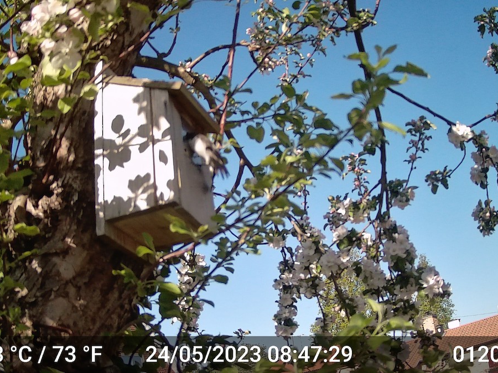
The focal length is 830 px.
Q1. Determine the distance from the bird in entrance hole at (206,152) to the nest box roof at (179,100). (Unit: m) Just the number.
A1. 0.09

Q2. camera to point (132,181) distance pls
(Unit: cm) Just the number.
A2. 127

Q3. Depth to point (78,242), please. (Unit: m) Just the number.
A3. 1.25

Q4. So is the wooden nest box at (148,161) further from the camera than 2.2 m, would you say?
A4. no

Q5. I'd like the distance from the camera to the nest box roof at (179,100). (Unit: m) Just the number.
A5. 1.34

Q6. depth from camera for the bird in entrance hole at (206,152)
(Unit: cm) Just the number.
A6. 135

